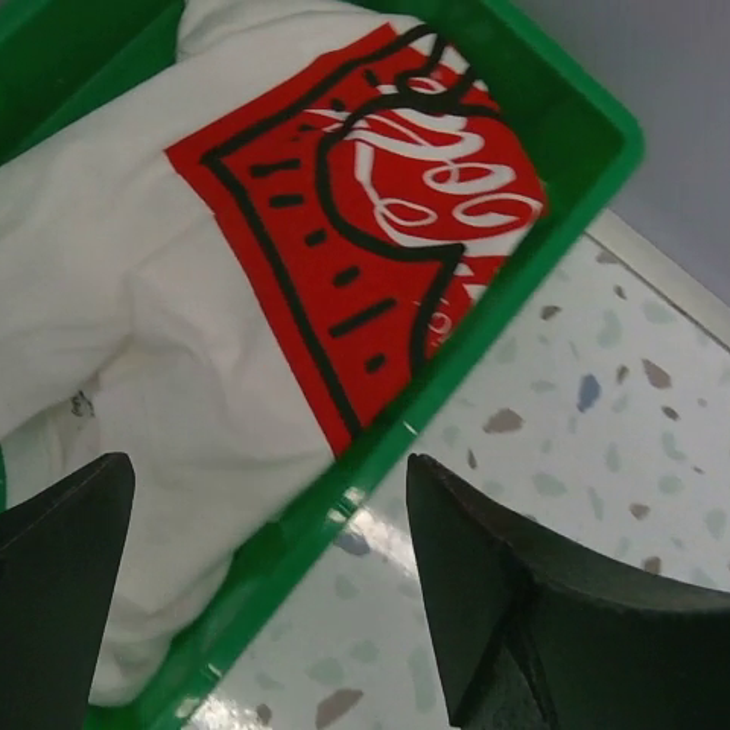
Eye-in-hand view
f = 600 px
Query: Which direction and how far sideways to align the fingertips with the green tray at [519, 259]?
A) 10.9 centimeters to the right
B) 10.9 centimeters to the left
Result: A)
Query: Which direction and how far sideways to align the fingertips with the off-white t-shirt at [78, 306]?
A) 8.4 centimeters to the right
B) 8.4 centimeters to the left
Result: B)
Query: Which direction and how far sideways to align the fingertips with the red-and-white chest graphic?
A) 4.7 centimeters to the left
B) 4.7 centimeters to the right
Result: B)
Query: Let me know the depth of the green tray.
A) 14.0 centimeters
B) 26.8 centimeters
Result: B)
